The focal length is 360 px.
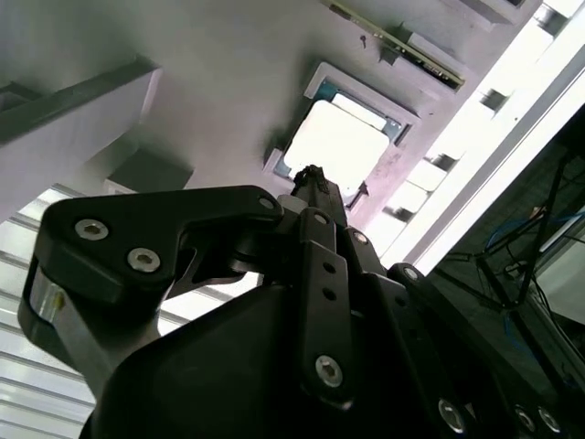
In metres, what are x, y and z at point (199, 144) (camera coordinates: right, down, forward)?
(-0.050, -0.039, 0.199)

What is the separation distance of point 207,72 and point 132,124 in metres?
0.046

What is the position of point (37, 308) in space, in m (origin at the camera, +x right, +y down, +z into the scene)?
(-0.057, 0.021, 0.080)

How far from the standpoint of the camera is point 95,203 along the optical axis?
0.082 metres

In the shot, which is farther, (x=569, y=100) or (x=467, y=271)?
(x=467, y=271)

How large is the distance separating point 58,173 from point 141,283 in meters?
0.081

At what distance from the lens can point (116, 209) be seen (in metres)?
0.084

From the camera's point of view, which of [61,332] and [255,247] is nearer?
[61,332]

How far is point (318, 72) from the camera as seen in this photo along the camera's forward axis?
165 mm

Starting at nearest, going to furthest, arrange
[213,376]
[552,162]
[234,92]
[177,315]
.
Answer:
[213,376] → [234,92] → [177,315] → [552,162]

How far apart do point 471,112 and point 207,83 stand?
13.9 cm

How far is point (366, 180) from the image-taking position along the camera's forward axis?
0.206 metres

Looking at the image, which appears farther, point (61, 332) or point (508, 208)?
point (508, 208)

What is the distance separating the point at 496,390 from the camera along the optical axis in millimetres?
84

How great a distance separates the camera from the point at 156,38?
172 mm

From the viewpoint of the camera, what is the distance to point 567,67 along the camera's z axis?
177 millimetres

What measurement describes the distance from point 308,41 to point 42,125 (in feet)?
0.388

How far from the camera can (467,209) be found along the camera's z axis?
0.221m

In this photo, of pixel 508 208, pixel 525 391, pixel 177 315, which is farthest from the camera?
pixel 508 208

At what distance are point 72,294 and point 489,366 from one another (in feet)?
0.324

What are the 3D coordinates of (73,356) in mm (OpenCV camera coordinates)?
(-45, 29, 74)

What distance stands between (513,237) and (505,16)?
1.103m

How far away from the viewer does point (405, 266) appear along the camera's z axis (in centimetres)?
12.6
